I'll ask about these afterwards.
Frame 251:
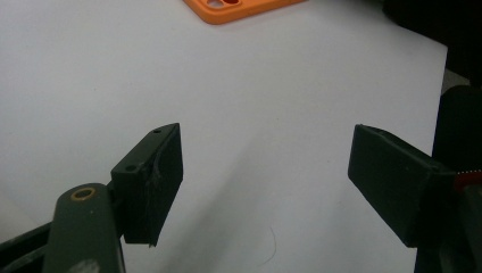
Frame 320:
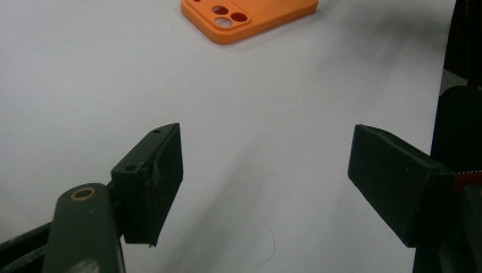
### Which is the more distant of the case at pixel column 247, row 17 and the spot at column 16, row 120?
As for the case at pixel column 247, row 17 and the spot at column 16, row 120, the farther away is the case at pixel column 247, row 17.

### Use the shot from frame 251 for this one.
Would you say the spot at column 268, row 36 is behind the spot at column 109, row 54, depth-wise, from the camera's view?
yes

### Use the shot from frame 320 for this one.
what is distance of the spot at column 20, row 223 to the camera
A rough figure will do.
The spot at column 20, row 223 has a depth from the camera of 127 millimeters.

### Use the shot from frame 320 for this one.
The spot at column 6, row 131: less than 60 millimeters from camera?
no

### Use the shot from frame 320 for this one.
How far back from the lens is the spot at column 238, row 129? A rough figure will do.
The spot at column 238, row 129 sits 182 millimeters from the camera.

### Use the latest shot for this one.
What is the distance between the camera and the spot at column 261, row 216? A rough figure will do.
In camera coordinates, the spot at column 261, row 216 has a depth of 148 millimeters.

